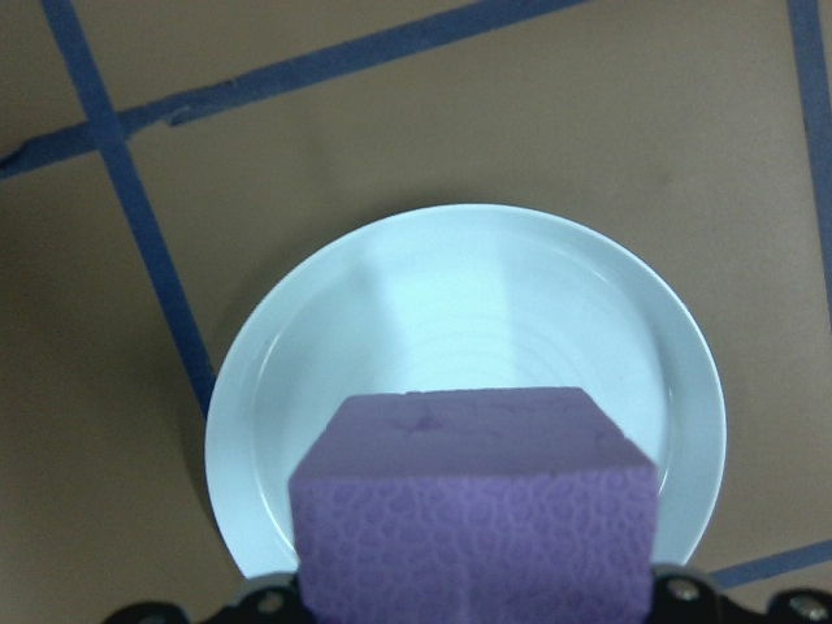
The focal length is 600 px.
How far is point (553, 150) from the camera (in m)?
0.222
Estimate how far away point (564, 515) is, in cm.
10.3
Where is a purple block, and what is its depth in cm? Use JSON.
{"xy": [460, 506], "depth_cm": 10.3}
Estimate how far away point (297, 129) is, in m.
0.218
